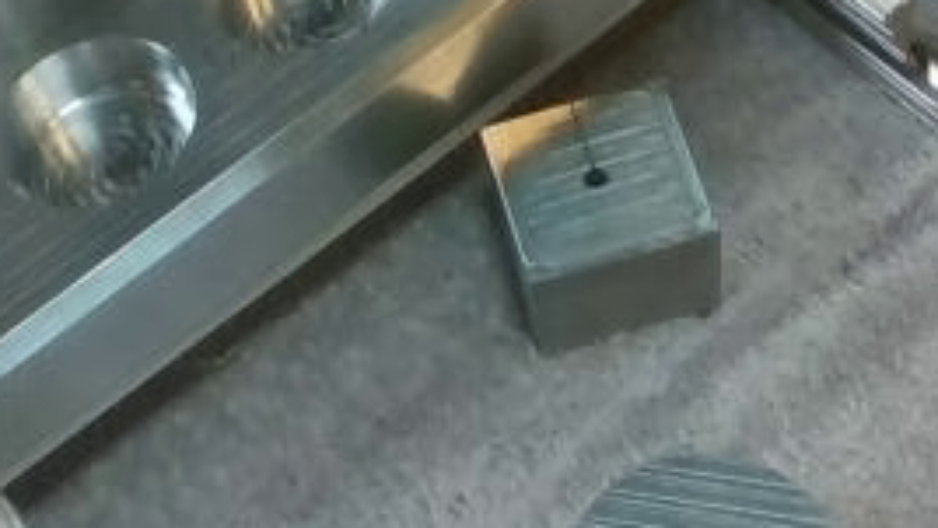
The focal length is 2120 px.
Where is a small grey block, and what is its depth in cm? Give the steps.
Location: (603, 208)
Opposite edges: (578, 101), (634, 325)
Size in the image = √((634 - 578)² + (325 - 101)²) = 231 px
Real size ≈ 4.7 cm
Depth = focal length · real size / size in the image = 2120 · 4.7 / 231 = 43.1 cm
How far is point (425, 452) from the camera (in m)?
0.434
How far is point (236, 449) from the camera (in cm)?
44.2
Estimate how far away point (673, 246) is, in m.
0.417
